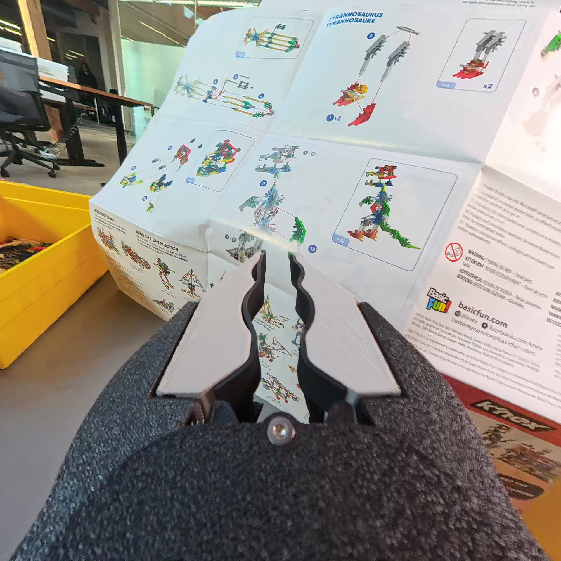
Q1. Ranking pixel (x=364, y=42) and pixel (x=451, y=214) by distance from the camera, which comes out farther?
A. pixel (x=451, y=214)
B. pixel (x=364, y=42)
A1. B.

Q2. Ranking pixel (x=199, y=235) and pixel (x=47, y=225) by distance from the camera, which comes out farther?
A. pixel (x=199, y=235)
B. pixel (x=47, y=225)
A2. B.

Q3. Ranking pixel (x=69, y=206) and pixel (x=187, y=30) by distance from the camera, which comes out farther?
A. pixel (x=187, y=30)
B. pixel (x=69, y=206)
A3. A.

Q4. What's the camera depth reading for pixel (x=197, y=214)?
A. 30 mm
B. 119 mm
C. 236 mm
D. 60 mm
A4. C.

